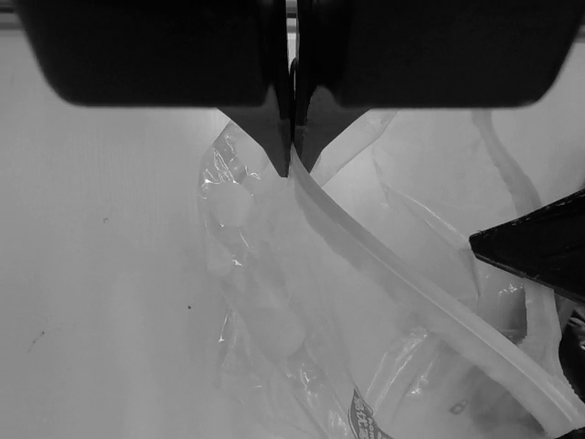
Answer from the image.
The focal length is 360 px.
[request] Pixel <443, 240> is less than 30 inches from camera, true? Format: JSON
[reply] {"estimate": true}
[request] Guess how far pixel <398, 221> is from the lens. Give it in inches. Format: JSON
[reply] {"estimate_in": 15.8}
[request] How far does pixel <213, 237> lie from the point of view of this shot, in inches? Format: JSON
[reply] {"estimate_in": 14.5}
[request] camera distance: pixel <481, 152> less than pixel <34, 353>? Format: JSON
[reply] {"estimate": false}
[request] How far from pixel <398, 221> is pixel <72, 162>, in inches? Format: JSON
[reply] {"estimate_in": 13.6}
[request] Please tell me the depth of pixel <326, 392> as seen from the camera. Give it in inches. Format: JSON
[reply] {"estimate_in": 14.8}
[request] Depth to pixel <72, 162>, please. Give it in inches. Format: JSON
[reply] {"estimate_in": 13.7}
